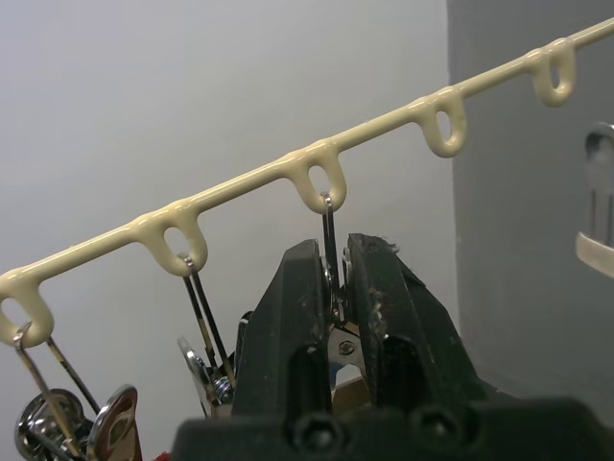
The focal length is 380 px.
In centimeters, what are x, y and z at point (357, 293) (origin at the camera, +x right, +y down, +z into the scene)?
(1.0, 1.4, 8.3)

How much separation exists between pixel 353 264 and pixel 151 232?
53 mm

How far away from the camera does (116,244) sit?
8.2 cm

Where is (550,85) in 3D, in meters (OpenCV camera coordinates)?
(0.078, -0.047, 0.123)

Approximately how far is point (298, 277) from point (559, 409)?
0.050 meters

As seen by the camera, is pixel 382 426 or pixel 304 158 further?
pixel 304 158

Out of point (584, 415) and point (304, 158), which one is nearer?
point (584, 415)

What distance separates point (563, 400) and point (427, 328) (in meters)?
0.023

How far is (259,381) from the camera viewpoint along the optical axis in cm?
6.3

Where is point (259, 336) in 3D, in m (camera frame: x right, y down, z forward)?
(-0.009, 0.020, 0.069)

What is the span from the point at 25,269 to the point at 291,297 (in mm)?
60

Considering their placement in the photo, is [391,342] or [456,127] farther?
[456,127]

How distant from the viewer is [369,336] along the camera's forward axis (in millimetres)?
70

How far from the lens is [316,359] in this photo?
0.212 feet

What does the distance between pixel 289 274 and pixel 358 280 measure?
0.015 m

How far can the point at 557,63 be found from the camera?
0.119m

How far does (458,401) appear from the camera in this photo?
5.8cm

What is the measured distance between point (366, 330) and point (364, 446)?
25 millimetres

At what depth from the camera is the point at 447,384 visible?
61 mm

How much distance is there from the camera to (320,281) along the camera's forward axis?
0.264 feet

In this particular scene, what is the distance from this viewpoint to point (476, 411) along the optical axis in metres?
0.050
